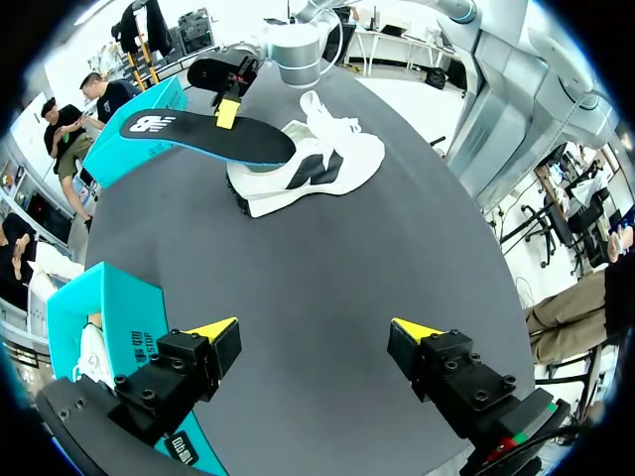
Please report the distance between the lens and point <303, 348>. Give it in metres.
Roughly 0.262 metres from the viewpoint.

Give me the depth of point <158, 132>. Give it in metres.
Somewhere near 0.166 metres.

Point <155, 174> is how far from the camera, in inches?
I'd estimate 15.8 inches.

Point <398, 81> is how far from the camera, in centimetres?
The camera is 221.3 centimetres from point <398, 81>.

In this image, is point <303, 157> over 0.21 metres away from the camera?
yep

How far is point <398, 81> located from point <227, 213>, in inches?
approx 128.6 inches

